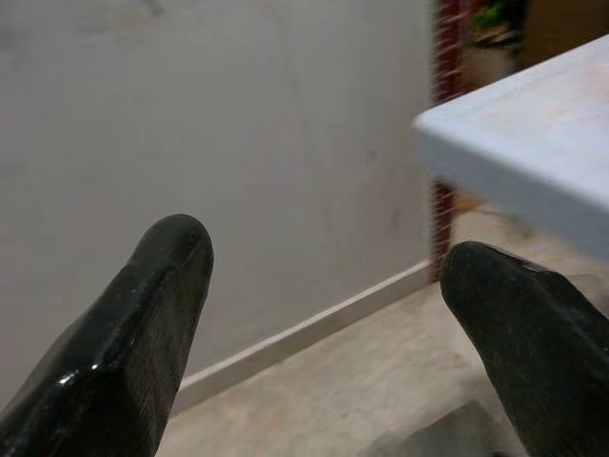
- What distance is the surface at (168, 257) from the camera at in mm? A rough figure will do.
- 77mm.
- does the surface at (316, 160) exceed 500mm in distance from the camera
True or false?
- true
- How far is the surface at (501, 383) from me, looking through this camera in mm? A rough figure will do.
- Estimated at 81mm.
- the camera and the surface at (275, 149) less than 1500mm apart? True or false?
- true
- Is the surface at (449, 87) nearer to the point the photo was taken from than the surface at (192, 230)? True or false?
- false
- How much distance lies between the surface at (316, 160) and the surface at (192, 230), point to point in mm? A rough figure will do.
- About 744mm.
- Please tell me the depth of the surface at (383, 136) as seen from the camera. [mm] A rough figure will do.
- I'd say 866mm.
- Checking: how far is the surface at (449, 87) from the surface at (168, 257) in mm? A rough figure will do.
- Roughly 904mm in a straight line.
